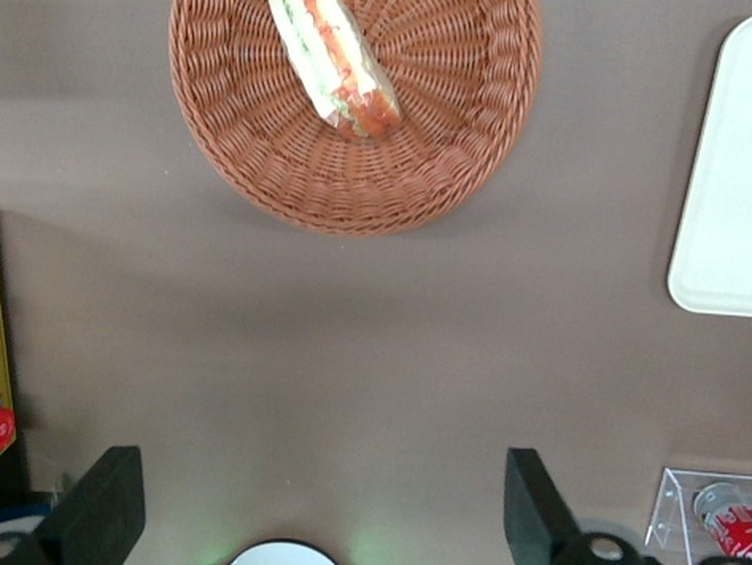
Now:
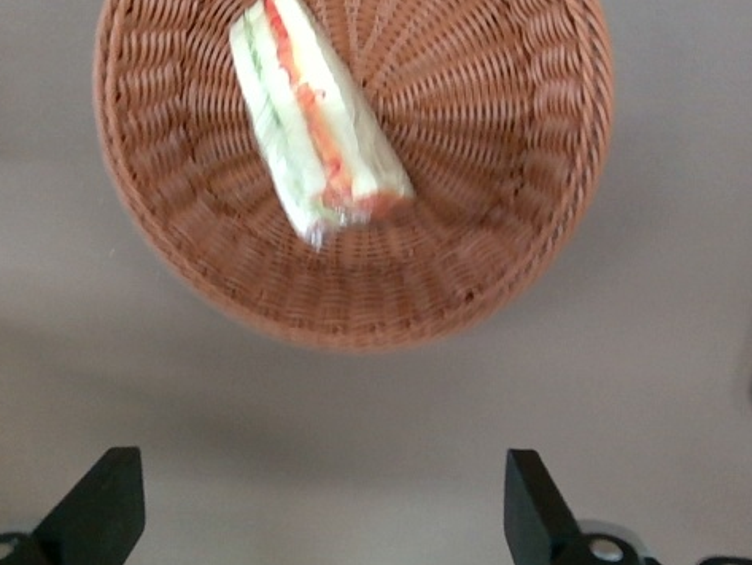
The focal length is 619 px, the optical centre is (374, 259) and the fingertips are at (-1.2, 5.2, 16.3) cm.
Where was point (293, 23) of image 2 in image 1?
out of view
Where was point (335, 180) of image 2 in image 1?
[347, 82]
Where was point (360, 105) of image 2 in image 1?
[363, 38]
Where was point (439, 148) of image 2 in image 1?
[419, 83]
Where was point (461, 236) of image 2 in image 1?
[437, 153]
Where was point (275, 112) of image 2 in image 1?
[304, 42]
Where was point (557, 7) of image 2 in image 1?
out of view
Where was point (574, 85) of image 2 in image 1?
[514, 30]
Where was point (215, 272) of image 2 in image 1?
[251, 178]
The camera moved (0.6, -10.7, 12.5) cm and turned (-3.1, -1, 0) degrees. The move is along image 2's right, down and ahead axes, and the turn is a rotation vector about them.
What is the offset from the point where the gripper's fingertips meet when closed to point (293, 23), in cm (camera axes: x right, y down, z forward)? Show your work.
Same point in image 1: out of view, so can't triangulate
Depth ≈ 32.5 cm
Right of the camera = (x − centre x) × depth / focal length = (293 − 374) × 32.5 / 619 = -4.3 cm
Down from the camera = (y − centre y) × depth / focal length = (23 − 259) × 32.5 / 619 = -12.4 cm
From the fingertips = (right, down, depth) − fingertips = (-4.3, -12.4, 32.5) − (-1.2, 5.2, 16.3) = (-3.1, -17.6, 16.2) cm
Between the fingers? no
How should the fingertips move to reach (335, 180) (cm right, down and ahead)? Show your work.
Same point in image 1: (347, 82)
Lens distortion: small
Without the rotation = (347, 82) rotated by (3.1, 1, 0) degrees = (357, 45)
Parallax in y = 45 − 180 = -135 px
Pixels from centre = 45 − 259 = -214 px
Depth = (focal length × move down − pixels from centre × move ahead) / parallax = (619 × (-10.7) − (-214) × 12.5) / (-135) = (-6623.3 − (-2675)) / (-135) = -3948.3 / (-135) = 29.2 cm
Right of the camera = (x − centre x) × depth / focal length = (335 − 374) × 29.2 / 619 = -1.8 cm
Down from the camera = (y − centre y) × depth / focal length = (180 − 259) × 29.2 / 619 = -3.7 cm
From the fingertips = (right, down, depth) − fingertips = (-1.8, -3.7, 29.2) − (-1.2, 5.2, 16.3) = (-0.6, -8.9, 12.9) cm
Between the fingers? no
